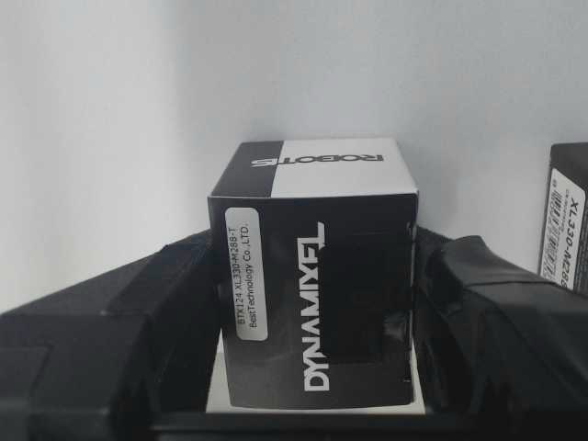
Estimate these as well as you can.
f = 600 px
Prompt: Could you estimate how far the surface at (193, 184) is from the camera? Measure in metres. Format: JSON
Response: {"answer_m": 0.179}

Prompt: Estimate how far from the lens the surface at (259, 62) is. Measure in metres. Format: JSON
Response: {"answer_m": 0.163}

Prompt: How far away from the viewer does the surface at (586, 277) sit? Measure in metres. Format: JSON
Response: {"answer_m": 0.142}

